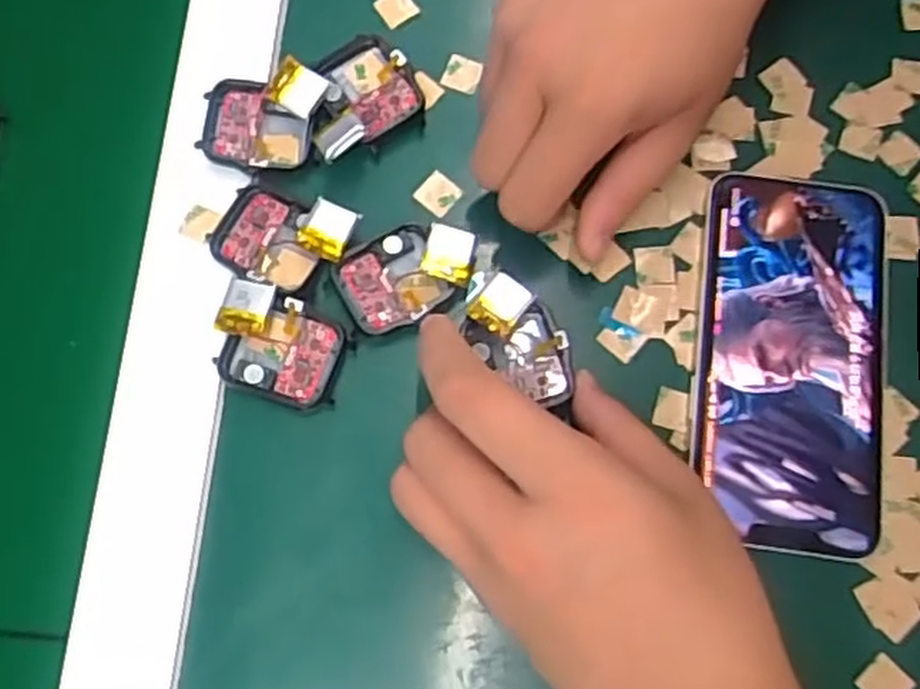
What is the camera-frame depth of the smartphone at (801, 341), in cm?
32.0
